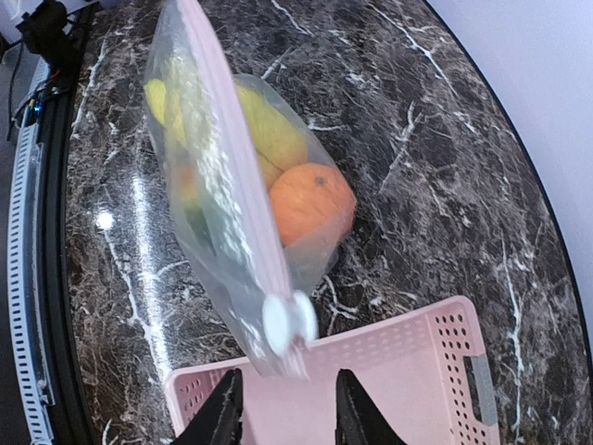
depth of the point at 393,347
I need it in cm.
Maybe 32.6 centimetres.

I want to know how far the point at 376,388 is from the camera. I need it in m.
Approximately 0.312 metres.

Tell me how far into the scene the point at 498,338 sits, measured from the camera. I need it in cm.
I'd estimate 32.7 centimetres.

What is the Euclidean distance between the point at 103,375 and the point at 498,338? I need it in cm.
About 49.8 centimetres, straight-line.

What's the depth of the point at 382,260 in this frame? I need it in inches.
Approximately 14.1 inches.

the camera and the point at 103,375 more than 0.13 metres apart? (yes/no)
Yes.

